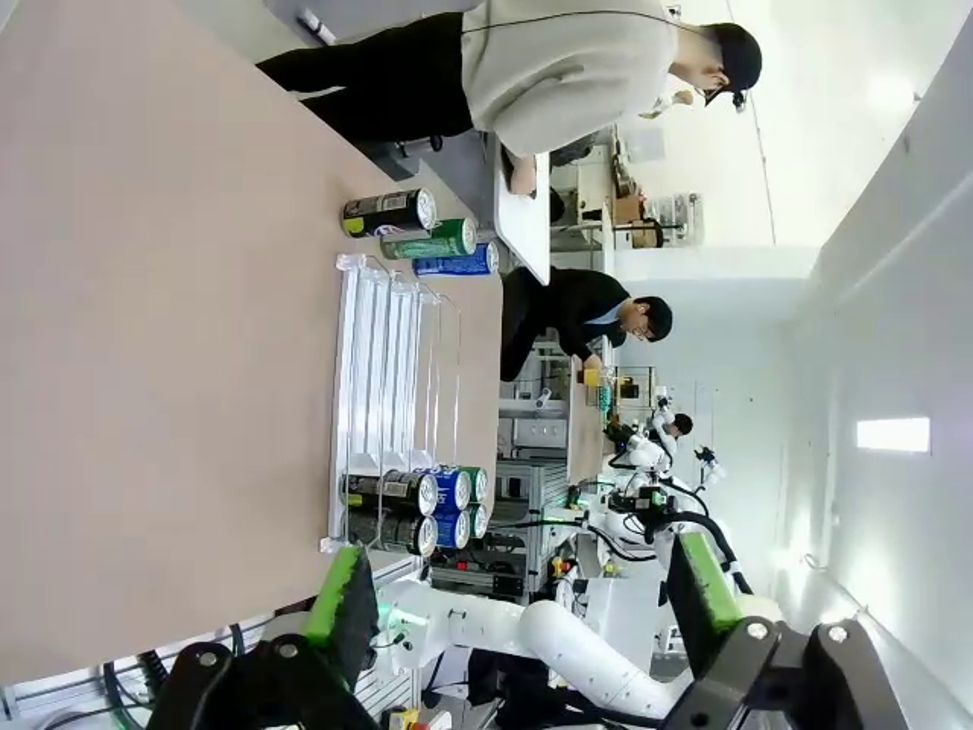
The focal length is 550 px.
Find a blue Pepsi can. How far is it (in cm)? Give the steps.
Pixel: (453, 485)
Opposite edges: (443, 466), (447, 512)
Size in the image = sqrt((447 - 443)^2 + (512 - 466)^2) = 46 px
Actual size: about 6.1 cm
Distance from the camera = focal length * actual size / size in the image = 550 * 6.1 / 46 = 72.9 cm
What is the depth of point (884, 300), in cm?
261.4
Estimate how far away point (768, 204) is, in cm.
461.2
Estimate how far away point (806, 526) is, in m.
3.942
